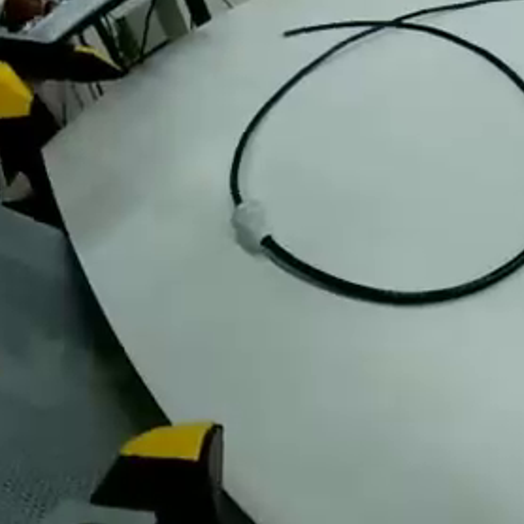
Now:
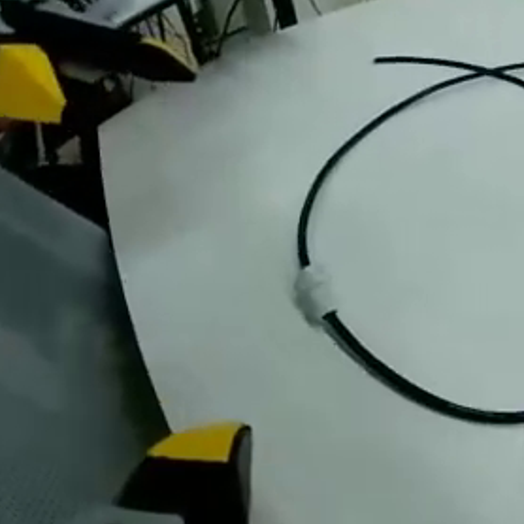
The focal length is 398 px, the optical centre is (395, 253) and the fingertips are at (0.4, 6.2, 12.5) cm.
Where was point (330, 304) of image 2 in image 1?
[265, 229]
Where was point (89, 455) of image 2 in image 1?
[85, 440]
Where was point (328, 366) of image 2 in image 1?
[270, 285]
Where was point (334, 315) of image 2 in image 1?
[270, 239]
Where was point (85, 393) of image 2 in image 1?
[75, 390]
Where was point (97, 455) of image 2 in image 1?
[93, 439]
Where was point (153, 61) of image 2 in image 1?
[87, 68]
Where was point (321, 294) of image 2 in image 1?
[256, 224]
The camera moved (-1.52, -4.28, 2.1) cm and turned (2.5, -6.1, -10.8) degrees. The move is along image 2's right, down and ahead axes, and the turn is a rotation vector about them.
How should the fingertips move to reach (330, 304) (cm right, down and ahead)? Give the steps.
Same point in image 1: (265, 229)
Lens distortion: small
Without the rotation = (265, 229) rotated by (-2.5, 6.1, 10.8) degrees = (315, 227)
Disparity in y = 227 - 304 = -77 px
Pixels from centre = 227 - 253 = -26 px
Depth = (focal length · move down - pixels from centre · move ahead) / disparity = (398 · (-4.28) - (-26) · 2.1) / (-77) = (-1703.44 - (-54.6)) / (-77) = -1648.84 / (-77) = 21.4 cm
Right of the camera = (x - centre x) · depth / focal length = (330 - 395) · 21.4 / 398 = -3.5 cm
Down from the camera = (y - centre y) · depth / focal length = (304 - 253) · 21.4 / 398 = 2.7 cm
From the fingertips = (right, down, depth) - fingertips = (-3.5, 2.7, 21.4) - (0.4, 6.2, 12.5) = (-3.9, -3.5, 8.9) cm
If I closed now, would that point be between the fingertips? no
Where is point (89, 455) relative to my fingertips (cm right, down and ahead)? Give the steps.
Same point in image 1: (85, 440)
Lens distortion: too large to triangulate
Depth by eye ≈ 16.0 cm
Right of the camera ≈ -18.1 cm
Down from the camera ≈ 11.9 cm
From the fingertips = (right, down, depth) - fingertips = (-18.1, 11.9, 16.0) - (0.4, 6.2, 12.5) = (-18.5, 5.7, 3.5) cm
If I closed now, would that point be between the fingertips? no
